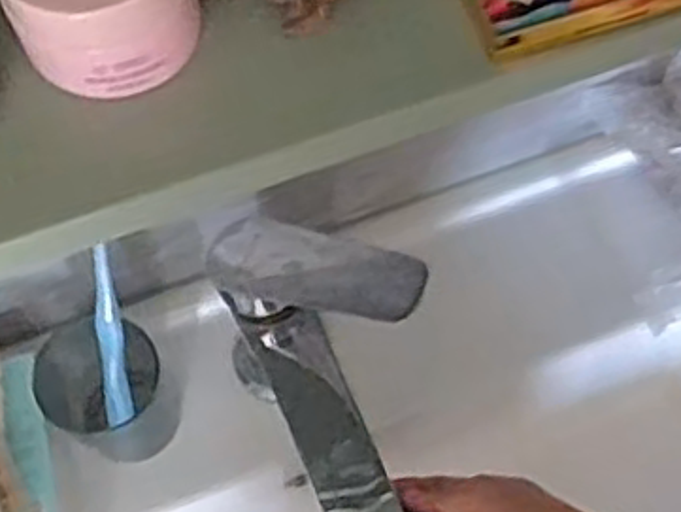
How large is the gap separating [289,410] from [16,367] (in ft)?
0.545

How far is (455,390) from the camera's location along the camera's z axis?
70.5cm

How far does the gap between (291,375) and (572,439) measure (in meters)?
0.259

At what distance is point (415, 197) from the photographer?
672mm

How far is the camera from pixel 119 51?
30.3 cm

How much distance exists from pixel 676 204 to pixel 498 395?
168 millimetres

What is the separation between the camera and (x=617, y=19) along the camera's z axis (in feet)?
1.033

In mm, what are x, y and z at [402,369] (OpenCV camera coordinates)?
(42, 75, 707)

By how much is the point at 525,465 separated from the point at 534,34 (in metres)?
0.442

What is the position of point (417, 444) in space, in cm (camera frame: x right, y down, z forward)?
(5.2, 12.4, 70.5)

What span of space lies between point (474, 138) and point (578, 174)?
73mm

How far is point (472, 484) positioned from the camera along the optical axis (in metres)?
0.568

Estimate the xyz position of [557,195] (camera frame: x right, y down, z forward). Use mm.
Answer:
(139, -38, 679)

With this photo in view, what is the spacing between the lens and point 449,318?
2.312 ft

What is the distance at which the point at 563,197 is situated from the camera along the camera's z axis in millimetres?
678

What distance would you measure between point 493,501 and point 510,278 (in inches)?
7.33

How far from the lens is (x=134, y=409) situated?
584 millimetres

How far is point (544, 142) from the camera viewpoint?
65.4cm
